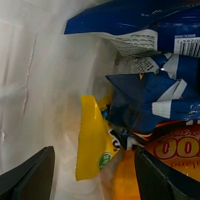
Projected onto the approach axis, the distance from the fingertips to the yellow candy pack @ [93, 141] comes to 0.015 m.
